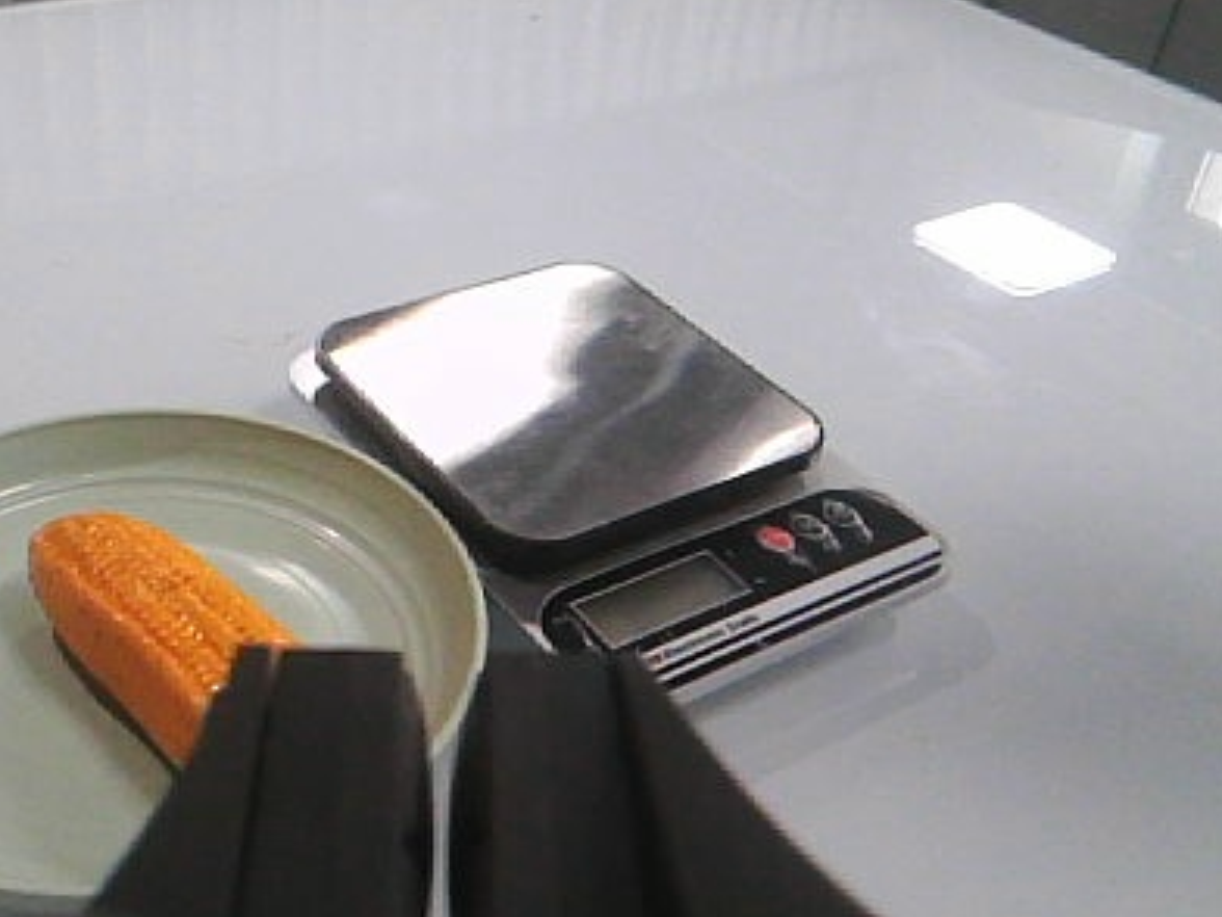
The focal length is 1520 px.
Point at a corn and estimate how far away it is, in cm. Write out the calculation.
Pixel: (154, 625)
Opposite edges: (87, 672), (197, 552)
Size in pixels = √((197 - 87)² + (672 - 552)²) = 163 px
Real size ≈ 4.4 cm
Distance = focal length × real size / size in pixels = 1520 × 4.4 / 163 = 41.0 cm
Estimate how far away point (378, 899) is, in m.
0.085
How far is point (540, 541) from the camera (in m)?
0.458
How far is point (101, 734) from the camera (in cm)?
42.2
